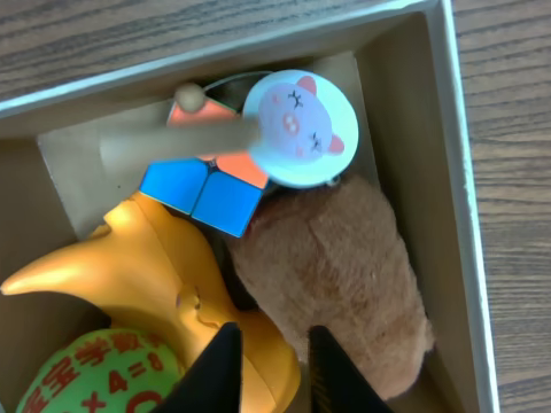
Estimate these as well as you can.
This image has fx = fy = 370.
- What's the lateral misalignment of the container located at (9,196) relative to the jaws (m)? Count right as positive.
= -0.124
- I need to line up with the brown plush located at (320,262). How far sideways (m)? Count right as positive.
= 0.018
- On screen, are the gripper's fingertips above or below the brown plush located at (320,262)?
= below
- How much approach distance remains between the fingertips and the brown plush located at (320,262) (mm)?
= 51
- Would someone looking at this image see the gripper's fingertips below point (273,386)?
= no
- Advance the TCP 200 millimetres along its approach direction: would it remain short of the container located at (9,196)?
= no
